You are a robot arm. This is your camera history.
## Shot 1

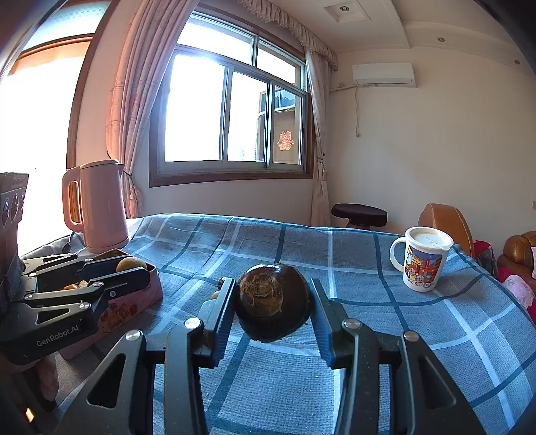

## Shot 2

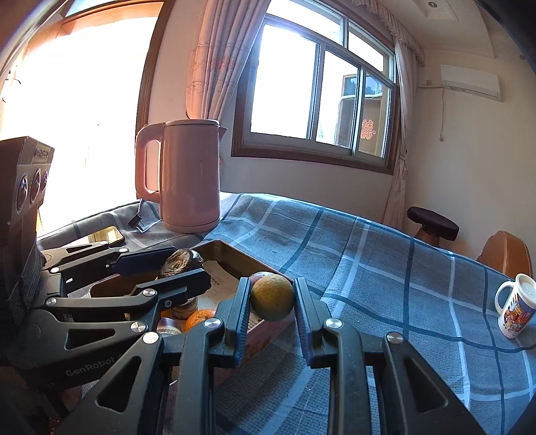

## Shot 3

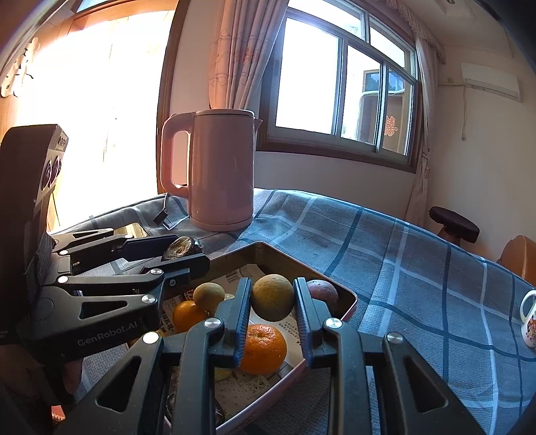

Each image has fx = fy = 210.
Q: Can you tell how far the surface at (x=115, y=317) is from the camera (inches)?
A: Around 2.5 inches
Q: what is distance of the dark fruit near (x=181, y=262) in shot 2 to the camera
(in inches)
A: Around 5.4 inches
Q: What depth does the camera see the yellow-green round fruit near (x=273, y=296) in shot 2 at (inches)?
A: Around 4.1 inches
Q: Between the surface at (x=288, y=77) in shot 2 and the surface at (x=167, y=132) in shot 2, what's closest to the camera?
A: The surface at (x=167, y=132) in shot 2
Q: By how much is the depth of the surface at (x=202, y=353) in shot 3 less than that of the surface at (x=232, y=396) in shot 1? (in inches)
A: 3.0 inches
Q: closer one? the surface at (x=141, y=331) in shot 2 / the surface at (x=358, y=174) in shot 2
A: The surface at (x=141, y=331) in shot 2
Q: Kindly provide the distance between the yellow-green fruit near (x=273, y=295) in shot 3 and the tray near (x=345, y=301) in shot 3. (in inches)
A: Around 4.9 inches
